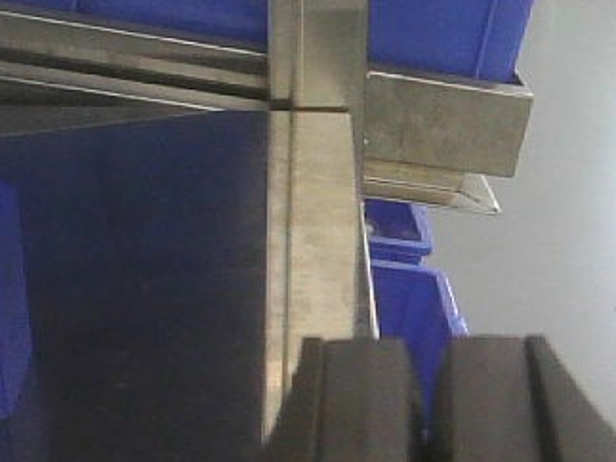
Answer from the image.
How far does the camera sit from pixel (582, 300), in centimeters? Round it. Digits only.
165
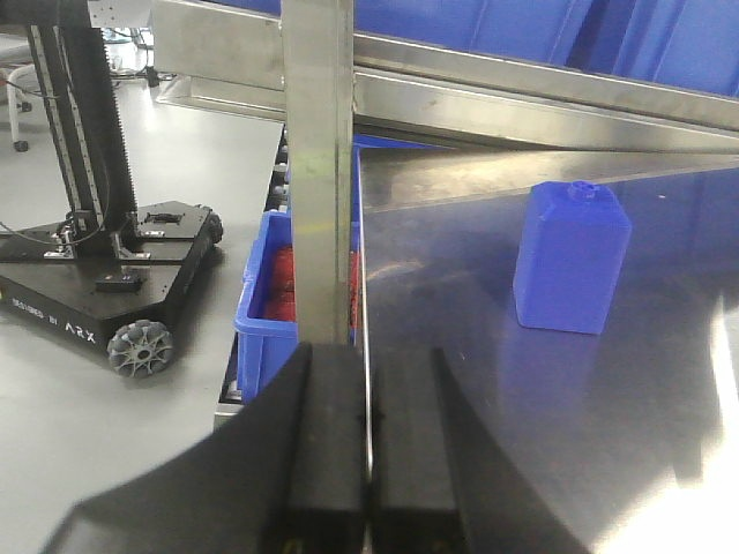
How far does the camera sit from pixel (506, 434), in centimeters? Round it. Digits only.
26
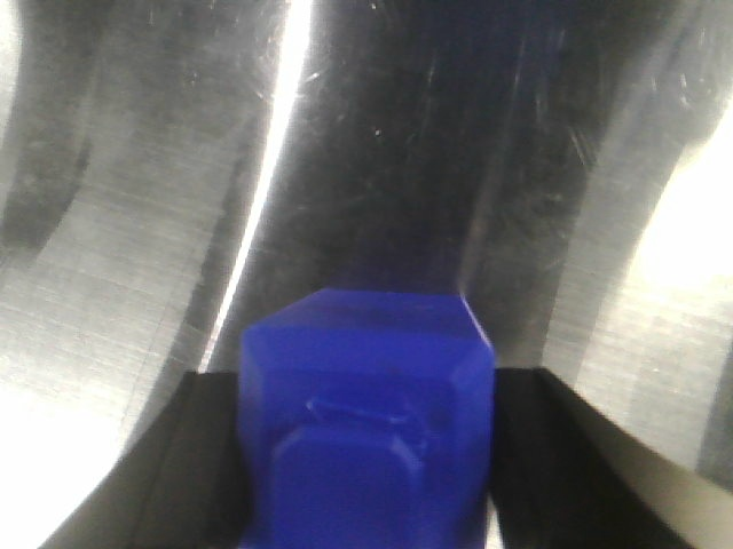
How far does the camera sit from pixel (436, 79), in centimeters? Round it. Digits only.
15
